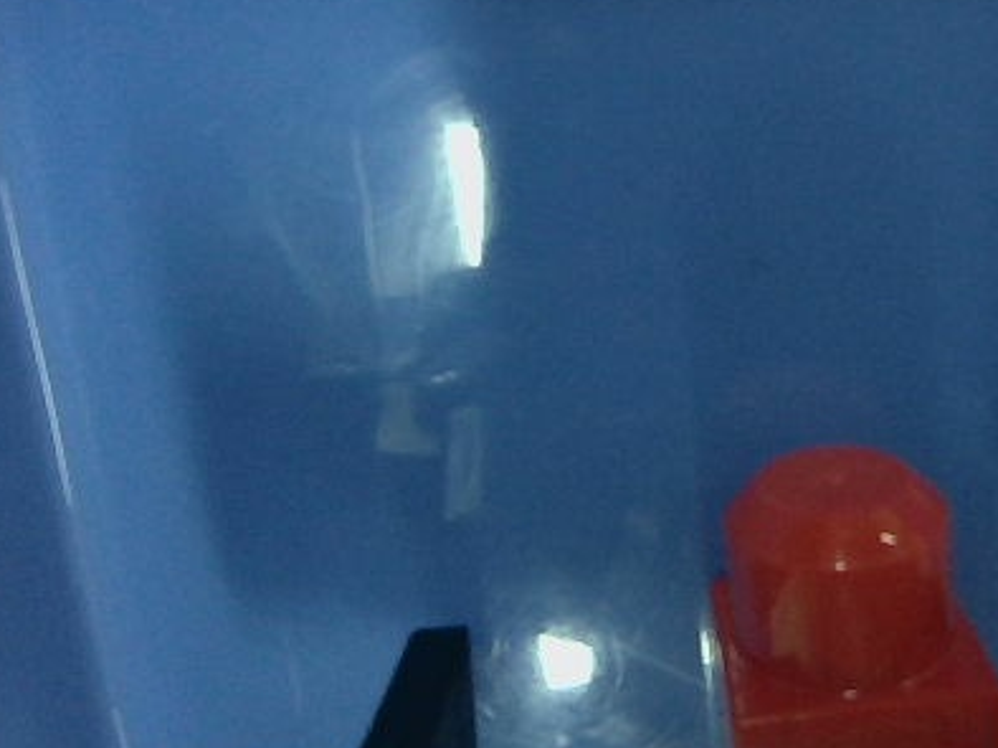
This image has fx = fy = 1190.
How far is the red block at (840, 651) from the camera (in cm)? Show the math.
Physical size ≈ 3.7 cm
Edge pixels: (715, 654), (984, 648)
Size in pixels = √((984 − 715)² + (654 − 648)²) = 269 px
Distance = focal length × physical size / size in pixels = 1190 × 3.7 / 269 = 16.4 cm
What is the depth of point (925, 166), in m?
0.17
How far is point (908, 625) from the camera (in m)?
0.15
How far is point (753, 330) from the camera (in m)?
0.18
